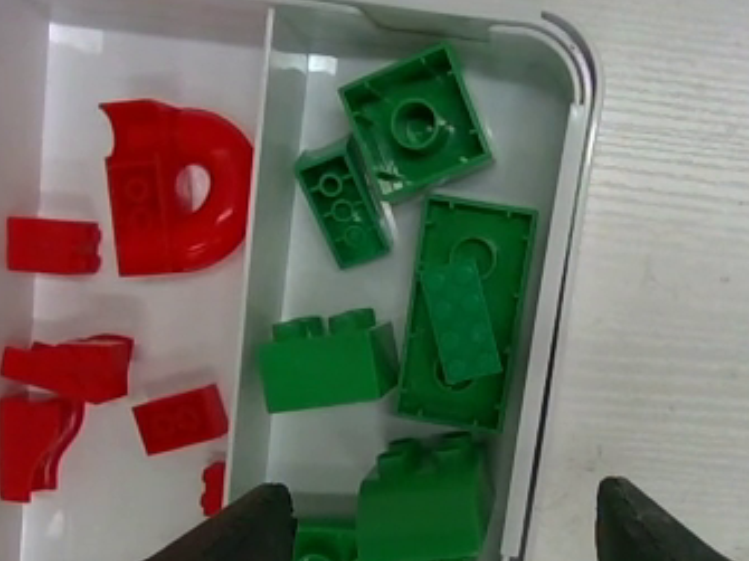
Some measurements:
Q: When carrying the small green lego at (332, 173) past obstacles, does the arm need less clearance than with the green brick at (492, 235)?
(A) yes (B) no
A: A
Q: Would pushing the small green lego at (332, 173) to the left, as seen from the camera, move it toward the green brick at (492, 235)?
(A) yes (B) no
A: B
